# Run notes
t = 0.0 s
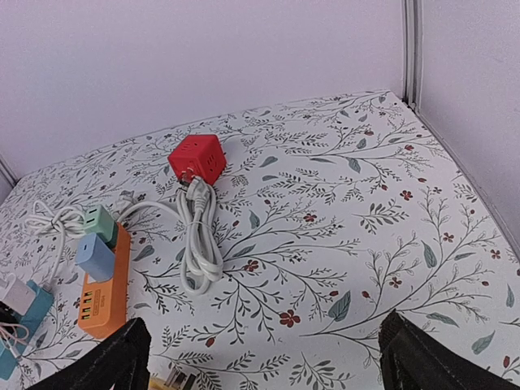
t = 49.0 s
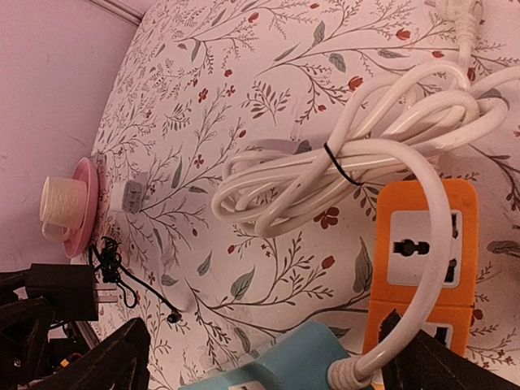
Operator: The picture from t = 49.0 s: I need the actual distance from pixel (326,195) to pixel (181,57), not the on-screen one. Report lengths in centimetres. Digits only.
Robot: 30.8
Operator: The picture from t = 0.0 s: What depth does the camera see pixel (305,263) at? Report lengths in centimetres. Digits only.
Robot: 28.2
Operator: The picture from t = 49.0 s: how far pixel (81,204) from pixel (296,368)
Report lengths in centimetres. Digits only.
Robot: 50.7
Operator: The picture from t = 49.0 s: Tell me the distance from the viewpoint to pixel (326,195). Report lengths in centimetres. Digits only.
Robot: 15.5
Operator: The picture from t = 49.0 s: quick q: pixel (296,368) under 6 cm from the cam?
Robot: no
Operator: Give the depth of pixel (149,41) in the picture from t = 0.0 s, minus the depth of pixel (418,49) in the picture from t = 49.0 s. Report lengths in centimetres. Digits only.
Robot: 31.6
